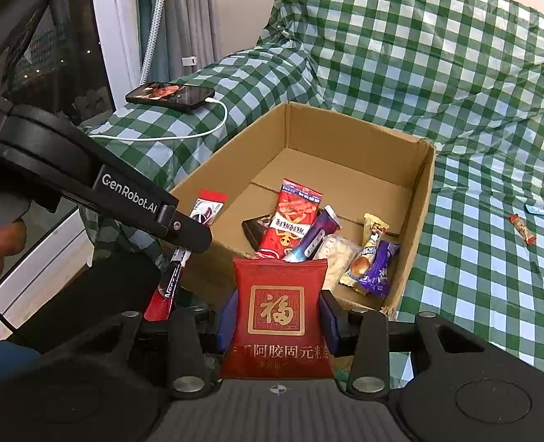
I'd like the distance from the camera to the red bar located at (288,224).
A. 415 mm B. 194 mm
A. 415 mm
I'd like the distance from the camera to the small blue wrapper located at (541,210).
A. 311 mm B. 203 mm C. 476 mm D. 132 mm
C. 476 mm
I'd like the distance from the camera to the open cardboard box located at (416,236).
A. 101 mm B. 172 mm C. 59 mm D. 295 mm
D. 295 mm
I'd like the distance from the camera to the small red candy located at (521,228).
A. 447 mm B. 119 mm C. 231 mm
A. 447 mm
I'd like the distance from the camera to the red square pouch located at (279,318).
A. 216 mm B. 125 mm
B. 125 mm
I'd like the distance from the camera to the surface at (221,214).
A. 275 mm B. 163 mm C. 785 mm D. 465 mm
D. 465 mm
